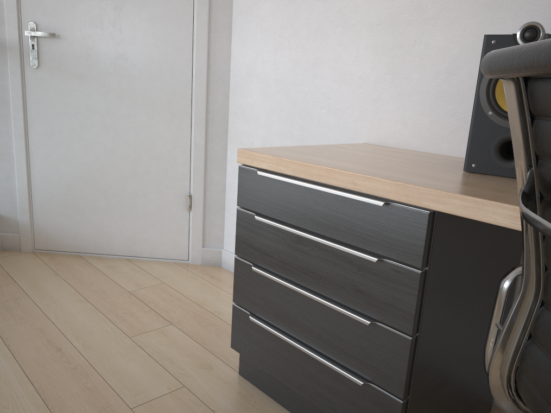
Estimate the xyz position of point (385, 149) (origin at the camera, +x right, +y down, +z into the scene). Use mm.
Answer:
(367, -190, 1609)

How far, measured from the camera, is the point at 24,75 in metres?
2.37

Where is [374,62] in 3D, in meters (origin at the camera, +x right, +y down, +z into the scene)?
(0.35, -0.51, 1.71)

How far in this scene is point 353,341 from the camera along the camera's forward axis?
115cm

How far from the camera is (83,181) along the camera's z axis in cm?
247

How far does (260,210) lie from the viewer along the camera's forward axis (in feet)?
4.41

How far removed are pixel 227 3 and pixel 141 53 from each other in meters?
0.47

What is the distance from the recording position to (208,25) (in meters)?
2.27

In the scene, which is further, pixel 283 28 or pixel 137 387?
pixel 283 28

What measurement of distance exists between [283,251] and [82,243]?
5.36ft

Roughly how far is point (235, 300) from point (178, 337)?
1.46 feet

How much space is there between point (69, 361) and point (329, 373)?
912 millimetres

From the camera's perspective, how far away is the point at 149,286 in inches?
87.7

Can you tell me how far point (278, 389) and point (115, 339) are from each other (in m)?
0.67

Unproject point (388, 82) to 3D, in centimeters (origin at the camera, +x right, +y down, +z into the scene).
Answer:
(40, -43, 168)

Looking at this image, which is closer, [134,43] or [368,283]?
[368,283]

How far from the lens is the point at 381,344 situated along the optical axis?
3.56ft

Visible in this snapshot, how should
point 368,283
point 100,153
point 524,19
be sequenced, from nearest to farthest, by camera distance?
point 368,283 → point 524,19 → point 100,153

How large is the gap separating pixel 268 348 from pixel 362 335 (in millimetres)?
360

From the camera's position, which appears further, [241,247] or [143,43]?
[143,43]

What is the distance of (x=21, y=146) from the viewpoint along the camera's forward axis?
7.99 feet

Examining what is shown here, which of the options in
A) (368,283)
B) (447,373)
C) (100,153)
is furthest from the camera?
(100,153)

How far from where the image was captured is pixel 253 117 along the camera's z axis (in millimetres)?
2228
